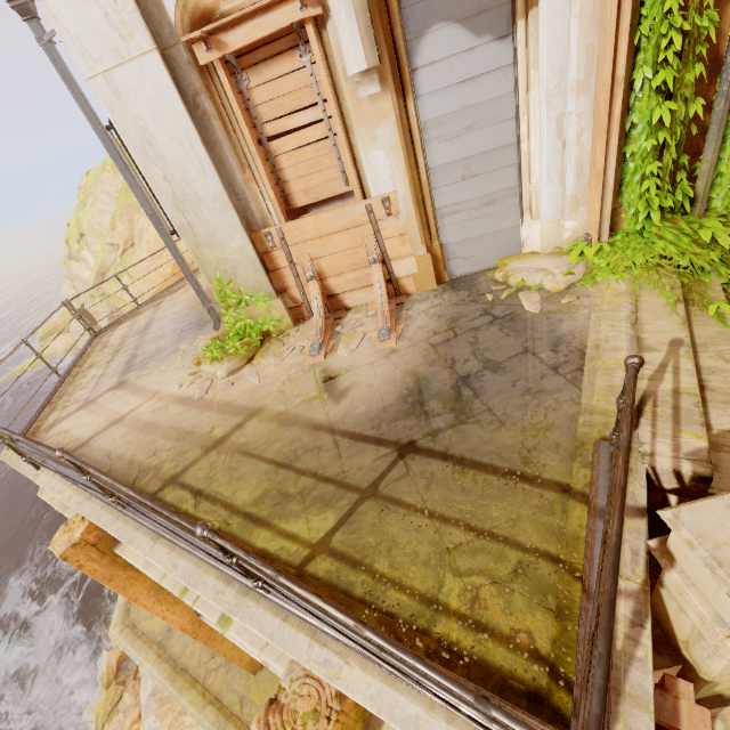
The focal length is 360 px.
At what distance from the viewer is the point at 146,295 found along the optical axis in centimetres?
2847

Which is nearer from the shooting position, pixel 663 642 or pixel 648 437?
pixel 663 642

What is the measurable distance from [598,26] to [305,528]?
5.89 m

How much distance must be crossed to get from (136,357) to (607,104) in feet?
27.6

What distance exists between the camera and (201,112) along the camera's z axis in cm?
463

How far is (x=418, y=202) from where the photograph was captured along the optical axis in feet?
17.2

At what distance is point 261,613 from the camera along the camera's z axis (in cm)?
269

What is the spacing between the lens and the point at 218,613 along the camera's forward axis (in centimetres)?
371

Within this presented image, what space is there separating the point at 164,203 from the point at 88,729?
44.8ft

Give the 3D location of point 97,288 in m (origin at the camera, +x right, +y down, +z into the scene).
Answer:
(-21.53, -6.20, 29.38)

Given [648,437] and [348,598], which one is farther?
[648,437]

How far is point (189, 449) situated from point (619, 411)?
14.6 ft

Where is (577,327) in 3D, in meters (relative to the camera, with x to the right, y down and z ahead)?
(2.44, -0.42, 4.18)

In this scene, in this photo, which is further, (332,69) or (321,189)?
(321,189)

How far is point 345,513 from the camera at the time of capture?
3.18 meters

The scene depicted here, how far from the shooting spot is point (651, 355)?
3516 millimetres

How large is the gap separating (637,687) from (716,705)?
1.15 m

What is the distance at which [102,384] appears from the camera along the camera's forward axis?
6738mm

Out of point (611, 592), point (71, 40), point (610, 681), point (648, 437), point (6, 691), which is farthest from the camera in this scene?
point (6, 691)

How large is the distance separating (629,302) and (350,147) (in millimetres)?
3985

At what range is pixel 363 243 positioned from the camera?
17.9 feet

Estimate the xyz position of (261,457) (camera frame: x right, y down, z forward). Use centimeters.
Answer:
(-114, 102, 402)

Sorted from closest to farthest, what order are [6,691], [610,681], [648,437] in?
[610,681]
[648,437]
[6,691]
